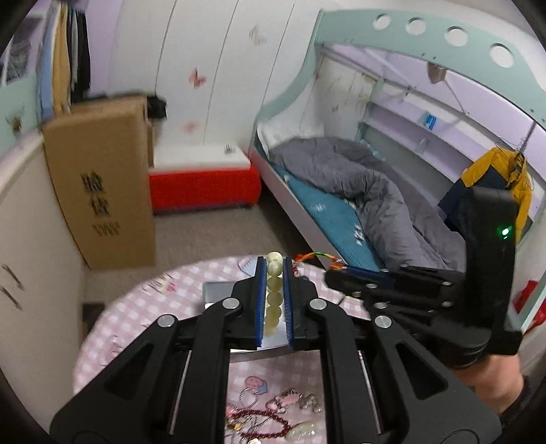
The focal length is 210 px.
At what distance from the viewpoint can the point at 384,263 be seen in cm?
84.8

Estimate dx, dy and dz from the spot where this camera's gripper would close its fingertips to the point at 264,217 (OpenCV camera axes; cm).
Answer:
(-7.3, 0.9, 147.4)

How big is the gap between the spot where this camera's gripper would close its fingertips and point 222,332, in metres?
0.072

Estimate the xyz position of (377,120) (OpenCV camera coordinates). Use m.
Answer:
(1.033, -0.914, 1.797)

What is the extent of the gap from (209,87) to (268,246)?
1150mm

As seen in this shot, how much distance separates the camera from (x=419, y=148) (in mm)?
1406

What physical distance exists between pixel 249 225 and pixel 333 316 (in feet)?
4.707

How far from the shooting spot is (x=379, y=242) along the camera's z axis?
84.6cm

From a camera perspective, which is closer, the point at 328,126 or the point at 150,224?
the point at 150,224

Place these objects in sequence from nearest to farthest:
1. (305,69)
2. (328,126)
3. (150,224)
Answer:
1. (150,224)
2. (305,69)
3. (328,126)

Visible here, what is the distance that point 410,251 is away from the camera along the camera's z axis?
2.314 ft

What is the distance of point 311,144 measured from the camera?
146.4 centimetres

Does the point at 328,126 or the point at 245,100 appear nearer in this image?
the point at 245,100

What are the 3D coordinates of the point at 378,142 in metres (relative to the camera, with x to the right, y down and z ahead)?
(1.058, -0.699, 1.876)

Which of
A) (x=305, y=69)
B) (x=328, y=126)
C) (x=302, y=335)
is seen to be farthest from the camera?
(x=328, y=126)

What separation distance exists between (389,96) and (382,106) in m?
0.159

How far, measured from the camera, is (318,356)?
251 millimetres

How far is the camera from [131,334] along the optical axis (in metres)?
0.201

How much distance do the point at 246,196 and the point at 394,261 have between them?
1.073m

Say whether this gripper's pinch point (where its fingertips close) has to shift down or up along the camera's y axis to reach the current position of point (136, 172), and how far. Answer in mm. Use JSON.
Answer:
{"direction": "up", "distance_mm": 186}

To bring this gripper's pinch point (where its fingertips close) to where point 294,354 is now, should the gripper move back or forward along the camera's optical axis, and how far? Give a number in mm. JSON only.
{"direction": "forward", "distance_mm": 118}

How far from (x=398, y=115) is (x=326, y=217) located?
1390 mm

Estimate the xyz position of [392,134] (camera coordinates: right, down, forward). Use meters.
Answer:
(1.095, -0.714, 1.653)

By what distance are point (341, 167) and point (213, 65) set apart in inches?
42.61

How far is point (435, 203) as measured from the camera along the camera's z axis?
1.383 metres

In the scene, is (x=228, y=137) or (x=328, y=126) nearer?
(x=228, y=137)

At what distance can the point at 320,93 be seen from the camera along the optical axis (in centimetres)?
156.5
